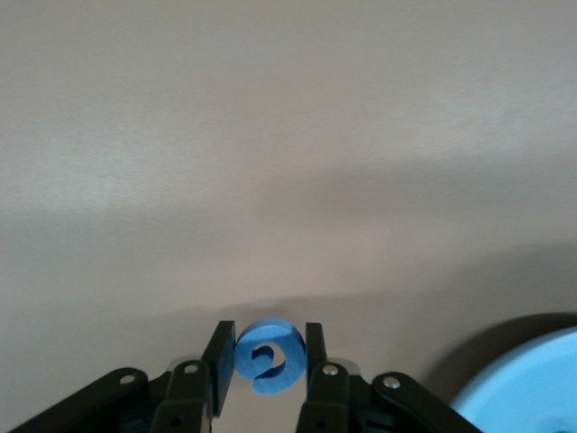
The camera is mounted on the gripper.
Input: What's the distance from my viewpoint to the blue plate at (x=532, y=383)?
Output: approximately 18.7 centimeters
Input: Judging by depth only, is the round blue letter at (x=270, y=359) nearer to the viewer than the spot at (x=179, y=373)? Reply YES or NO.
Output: NO
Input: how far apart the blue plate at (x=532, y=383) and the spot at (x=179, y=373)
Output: approximately 18.6 centimeters
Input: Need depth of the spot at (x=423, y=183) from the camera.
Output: approximately 18.3 centimeters
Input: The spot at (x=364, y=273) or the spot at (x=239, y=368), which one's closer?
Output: the spot at (x=239, y=368)
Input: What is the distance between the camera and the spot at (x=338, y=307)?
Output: approximately 19.1 centimeters
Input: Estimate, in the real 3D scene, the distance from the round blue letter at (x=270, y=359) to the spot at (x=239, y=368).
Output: approximately 1.4 centimeters
